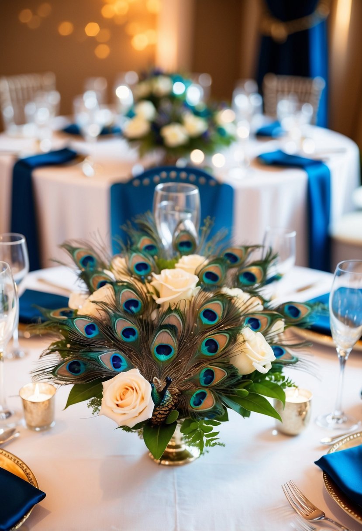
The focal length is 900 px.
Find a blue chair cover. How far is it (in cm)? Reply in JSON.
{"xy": [144, 191], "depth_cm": 254.0}
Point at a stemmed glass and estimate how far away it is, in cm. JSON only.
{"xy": [176, 211], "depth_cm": 169.2}
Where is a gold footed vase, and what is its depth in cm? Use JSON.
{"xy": [177, 451], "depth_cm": 137.6}
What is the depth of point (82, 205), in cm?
279.7
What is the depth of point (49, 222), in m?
2.92
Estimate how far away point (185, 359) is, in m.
1.29
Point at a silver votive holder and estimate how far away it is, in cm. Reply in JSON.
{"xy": [38, 405], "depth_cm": 142.0}
